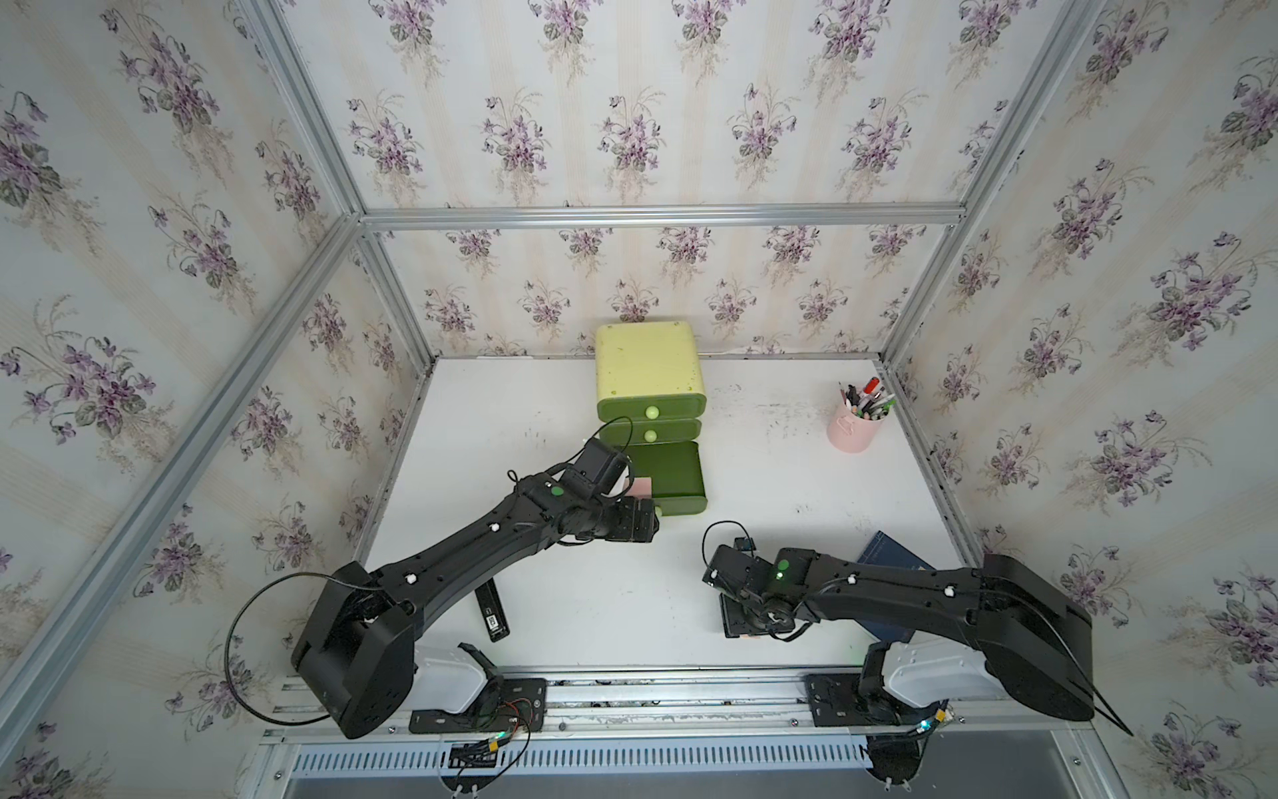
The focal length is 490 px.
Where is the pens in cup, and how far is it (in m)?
(871, 401), 1.012 m
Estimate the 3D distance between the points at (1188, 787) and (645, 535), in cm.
75.5
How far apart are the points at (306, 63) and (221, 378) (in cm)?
52.1
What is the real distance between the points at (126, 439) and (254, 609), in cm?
31.6
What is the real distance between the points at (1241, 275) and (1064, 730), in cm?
66.8
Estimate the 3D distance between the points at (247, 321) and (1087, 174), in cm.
129.0
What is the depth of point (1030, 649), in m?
0.42
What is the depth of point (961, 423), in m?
1.04
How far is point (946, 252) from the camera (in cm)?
102.8
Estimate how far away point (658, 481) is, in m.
0.98
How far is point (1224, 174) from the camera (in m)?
0.59
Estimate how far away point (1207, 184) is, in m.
0.61
